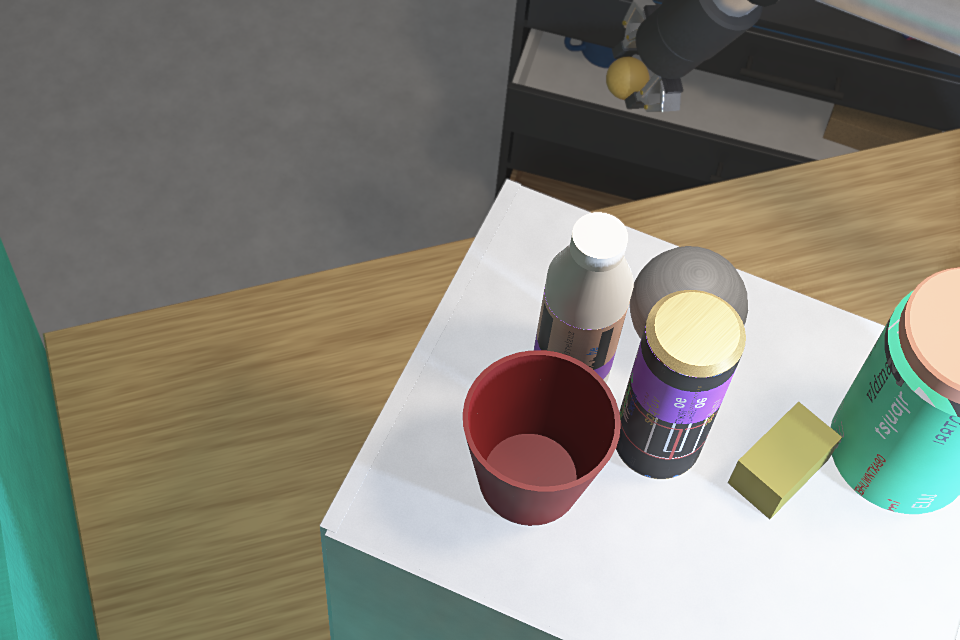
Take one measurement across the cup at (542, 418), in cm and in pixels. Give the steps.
Physical span ≈ 9.3 cm
Edges: (482, 494), (586, 365)
Span in pixels = sqrt((586 - 482)^2 + (494 - 365)^2) = 166 px
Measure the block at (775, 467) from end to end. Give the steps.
Physical span ≈ 6.5 cm
Edges: (745, 498), (822, 421)
Span in pixels = sqrt((822 - 745)^2 + (498 - 421)^2) = 109 px
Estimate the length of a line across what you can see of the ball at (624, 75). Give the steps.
Physical span ≈ 3.7 cm
Edges: (612, 63), (639, 90)
Span in pixels = sqrt((639 - 612)^2 + (90 - 63)^2) = 38 px
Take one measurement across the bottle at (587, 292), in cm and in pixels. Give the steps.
Physical span ≈ 4.7 cm
Edges: (546, 281), (628, 304)
Span in pixels = sqrt((628 - 546)^2 + (304 - 281)^2) = 85 px
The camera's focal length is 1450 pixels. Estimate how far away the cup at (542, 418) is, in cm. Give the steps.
Distance = focal length * physical span / span in pixels = 1450 * 9.3 / 166 = 81.2 cm
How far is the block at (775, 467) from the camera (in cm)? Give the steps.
Distance = focal length * physical span / span in pixels = 1450 * 6.5 / 109 = 86.5 cm
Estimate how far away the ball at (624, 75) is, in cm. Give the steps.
Distance = focal length * physical span / span in pixels = 1450 * 3.7 / 38 = 141.2 cm
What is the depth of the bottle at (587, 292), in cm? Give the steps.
Distance = focal length * physical span / span in pixels = 1450 * 4.7 / 85 = 80.2 cm
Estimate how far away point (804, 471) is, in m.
0.836
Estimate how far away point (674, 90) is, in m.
1.363
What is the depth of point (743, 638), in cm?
81.5
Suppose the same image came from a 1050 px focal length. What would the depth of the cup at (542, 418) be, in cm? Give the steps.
Distance = focal length * physical span / span in pixels = 1050 * 9.3 / 166 = 58.8 cm
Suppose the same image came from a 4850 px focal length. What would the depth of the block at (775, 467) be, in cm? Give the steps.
Distance = focal length * physical span / span in pixels = 4850 * 6.5 / 109 = 289.2 cm
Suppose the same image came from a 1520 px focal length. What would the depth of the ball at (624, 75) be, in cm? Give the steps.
Distance = focal length * physical span / span in pixels = 1520 * 3.7 / 38 = 148.0 cm
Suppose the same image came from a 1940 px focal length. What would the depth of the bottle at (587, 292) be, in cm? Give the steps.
Distance = focal length * physical span / span in pixels = 1940 * 4.7 / 85 = 107.3 cm
